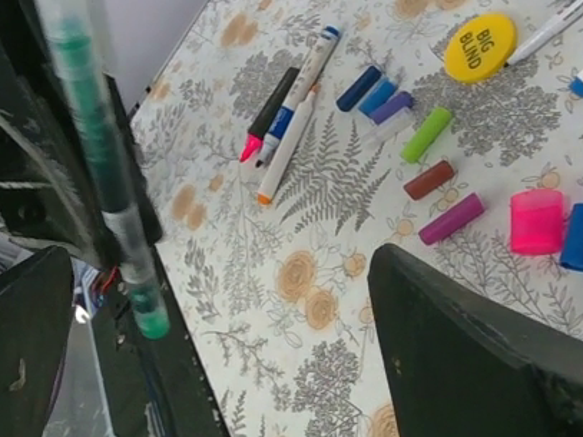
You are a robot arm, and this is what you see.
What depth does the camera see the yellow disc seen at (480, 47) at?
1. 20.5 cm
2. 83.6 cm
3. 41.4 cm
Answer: 3
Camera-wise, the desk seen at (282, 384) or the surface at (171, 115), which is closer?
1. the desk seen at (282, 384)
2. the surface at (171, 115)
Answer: 1
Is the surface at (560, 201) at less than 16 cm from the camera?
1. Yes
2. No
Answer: 2
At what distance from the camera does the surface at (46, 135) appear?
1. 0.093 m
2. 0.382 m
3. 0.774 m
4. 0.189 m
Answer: 4
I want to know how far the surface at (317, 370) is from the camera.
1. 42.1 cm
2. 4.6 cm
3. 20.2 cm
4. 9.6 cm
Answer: 1
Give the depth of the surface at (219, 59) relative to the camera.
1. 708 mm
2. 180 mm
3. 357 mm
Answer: 1
